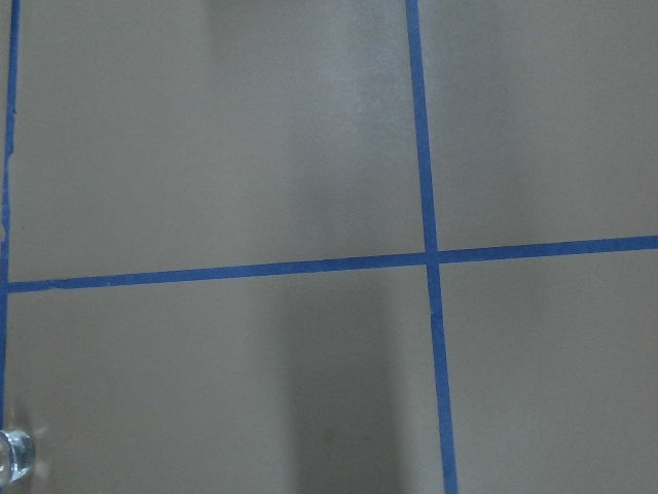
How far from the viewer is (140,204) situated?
43.5cm

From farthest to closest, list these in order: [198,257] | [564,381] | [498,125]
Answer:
[198,257] > [498,125] > [564,381]

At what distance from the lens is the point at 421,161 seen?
0.393 m

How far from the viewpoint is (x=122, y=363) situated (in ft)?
1.379

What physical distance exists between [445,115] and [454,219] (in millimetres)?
87

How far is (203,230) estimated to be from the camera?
421 millimetres

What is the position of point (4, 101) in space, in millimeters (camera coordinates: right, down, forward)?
(-328, -145, 476)

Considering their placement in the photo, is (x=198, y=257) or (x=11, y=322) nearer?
(x=198, y=257)

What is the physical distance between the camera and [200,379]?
15.98 inches

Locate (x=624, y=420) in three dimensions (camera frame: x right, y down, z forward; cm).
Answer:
(21.5, 12.8, 34.5)

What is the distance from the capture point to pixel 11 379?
439 millimetres

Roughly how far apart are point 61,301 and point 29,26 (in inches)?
11.18

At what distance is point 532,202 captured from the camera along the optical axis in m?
0.373

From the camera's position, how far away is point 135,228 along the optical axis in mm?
433

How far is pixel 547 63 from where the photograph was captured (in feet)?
1.257

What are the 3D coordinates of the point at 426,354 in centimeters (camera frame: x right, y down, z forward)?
(7.6, 8.6, 37.5)

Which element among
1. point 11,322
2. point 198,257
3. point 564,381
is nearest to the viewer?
point 564,381

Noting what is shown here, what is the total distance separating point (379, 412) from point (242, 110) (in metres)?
0.284

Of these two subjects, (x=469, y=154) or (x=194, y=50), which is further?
(x=194, y=50)

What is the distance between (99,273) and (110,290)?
0.067 feet

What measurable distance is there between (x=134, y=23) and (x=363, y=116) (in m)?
0.248

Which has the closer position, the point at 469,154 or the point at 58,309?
the point at 469,154

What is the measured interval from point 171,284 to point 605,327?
1.159 feet
